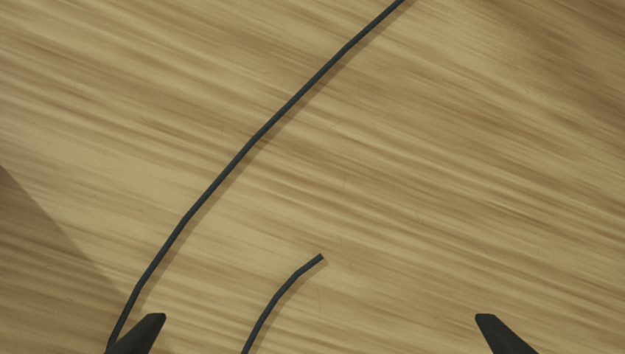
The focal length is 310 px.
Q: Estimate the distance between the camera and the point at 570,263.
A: 8.5 inches.
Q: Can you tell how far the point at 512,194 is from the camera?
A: 8.4 inches.
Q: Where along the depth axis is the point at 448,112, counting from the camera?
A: 8.2 inches.
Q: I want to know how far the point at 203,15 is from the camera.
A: 7.7 inches.
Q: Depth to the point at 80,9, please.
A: 7.4 inches.
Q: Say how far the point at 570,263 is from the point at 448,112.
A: 5.4 inches.
